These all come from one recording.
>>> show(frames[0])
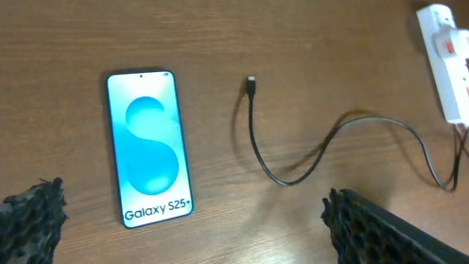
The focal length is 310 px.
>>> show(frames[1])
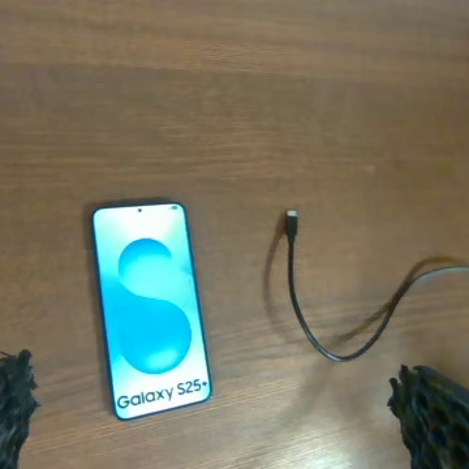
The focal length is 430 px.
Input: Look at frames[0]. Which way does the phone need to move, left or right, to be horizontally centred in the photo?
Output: Right
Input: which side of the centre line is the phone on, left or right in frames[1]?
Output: Left
